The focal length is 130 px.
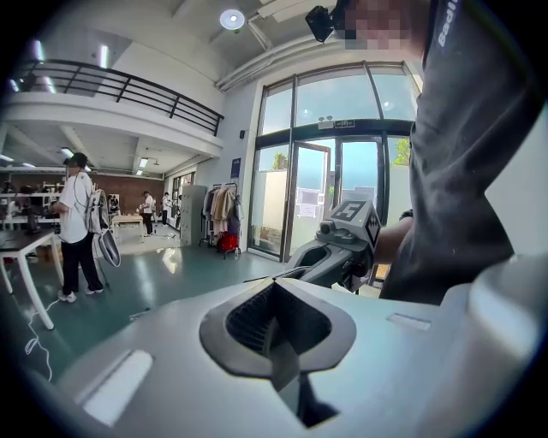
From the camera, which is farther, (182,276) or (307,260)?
(182,276)

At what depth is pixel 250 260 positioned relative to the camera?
7.905ft

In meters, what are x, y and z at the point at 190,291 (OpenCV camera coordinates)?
(-1.005, 0.897, 1.261)

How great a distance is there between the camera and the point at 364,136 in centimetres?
162.0

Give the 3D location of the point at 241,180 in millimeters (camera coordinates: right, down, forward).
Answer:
(-702, -765, 2606)

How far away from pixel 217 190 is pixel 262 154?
126.3 centimetres

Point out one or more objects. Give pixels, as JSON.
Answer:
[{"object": "bag", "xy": [93, 212]}]

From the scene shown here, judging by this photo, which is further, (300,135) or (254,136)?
(254,136)

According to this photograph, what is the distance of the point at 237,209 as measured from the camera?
2.388 metres

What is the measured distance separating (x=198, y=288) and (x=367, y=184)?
275.6cm

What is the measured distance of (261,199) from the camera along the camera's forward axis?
273.2 centimetres

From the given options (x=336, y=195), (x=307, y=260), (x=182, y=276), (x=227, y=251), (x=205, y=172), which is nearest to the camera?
(x=307, y=260)

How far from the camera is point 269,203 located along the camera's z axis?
8.646 feet

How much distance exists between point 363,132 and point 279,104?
6.253ft

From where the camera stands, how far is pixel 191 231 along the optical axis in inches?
118.96

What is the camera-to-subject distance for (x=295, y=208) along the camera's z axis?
7.644 ft

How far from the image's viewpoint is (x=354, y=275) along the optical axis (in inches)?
7.85

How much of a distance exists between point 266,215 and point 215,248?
1.429 meters
